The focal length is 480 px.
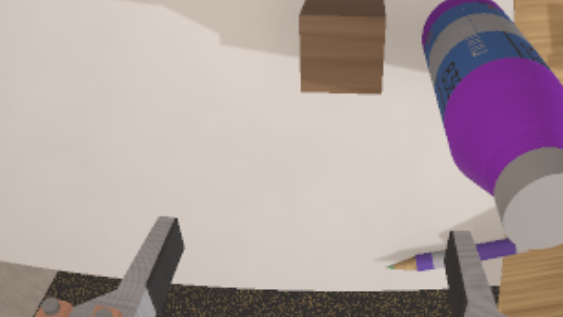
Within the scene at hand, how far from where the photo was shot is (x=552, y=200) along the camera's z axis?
0.120 metres

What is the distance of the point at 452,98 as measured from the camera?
0.165 metres

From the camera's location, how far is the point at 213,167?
1.028 feet

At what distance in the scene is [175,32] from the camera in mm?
261

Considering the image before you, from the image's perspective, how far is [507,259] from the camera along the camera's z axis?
326 millimetres

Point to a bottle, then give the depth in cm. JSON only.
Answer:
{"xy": [508, 121], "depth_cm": 13.7}

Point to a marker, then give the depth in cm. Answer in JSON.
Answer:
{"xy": [437, 255], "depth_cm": 32.1}

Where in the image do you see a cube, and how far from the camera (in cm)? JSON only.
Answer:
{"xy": [342, 43], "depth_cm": 21.0}

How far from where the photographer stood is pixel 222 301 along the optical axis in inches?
31.71

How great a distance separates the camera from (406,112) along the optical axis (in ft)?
0.881

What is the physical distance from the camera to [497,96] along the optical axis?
0.471 feet
